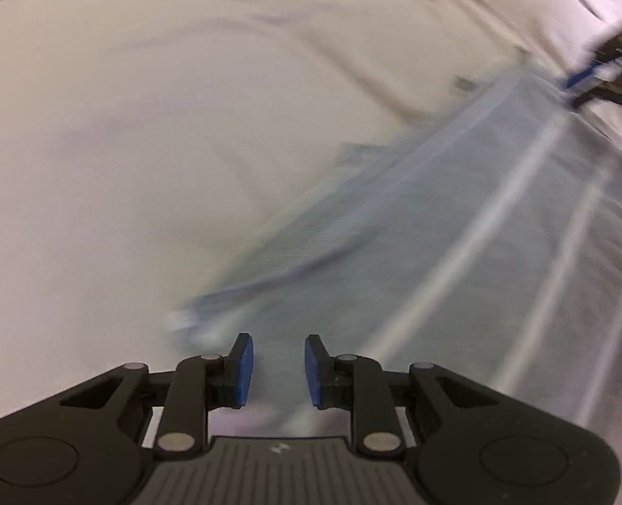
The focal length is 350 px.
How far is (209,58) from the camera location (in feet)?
0.960

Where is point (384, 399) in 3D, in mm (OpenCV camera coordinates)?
(18, 35, 78)

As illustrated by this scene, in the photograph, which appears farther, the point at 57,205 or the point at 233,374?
the point at 57,205

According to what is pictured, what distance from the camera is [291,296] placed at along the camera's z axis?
0.222m

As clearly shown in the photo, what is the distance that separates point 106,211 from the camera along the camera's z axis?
232mm

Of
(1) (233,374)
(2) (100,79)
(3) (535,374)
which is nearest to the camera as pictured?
(1) (233,374)

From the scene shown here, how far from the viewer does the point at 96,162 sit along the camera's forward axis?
243 mm

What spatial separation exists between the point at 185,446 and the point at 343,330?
166 millimetres

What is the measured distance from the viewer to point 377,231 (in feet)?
0.815

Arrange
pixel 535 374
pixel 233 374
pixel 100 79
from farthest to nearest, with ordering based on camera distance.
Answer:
pixel 100 79 → pixel 535 374 → pixel 233 374

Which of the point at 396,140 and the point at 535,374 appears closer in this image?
the point at 535,374

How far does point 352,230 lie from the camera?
24.6 centimetres

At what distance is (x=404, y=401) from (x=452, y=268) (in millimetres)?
174

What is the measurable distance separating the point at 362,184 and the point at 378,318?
0.331ft

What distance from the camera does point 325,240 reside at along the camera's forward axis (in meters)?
0.239

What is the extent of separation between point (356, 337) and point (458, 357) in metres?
0.072

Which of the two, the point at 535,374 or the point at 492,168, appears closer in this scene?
the point at 535,374

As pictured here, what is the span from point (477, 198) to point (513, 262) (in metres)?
0.061

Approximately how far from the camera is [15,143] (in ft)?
0.773

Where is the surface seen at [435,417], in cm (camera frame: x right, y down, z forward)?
(2.9, 3.7, 6.9)

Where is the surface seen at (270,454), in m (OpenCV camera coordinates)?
(-0.007, 0.038, 0.058)

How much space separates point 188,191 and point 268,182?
2.34 inches

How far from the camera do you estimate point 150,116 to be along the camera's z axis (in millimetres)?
263
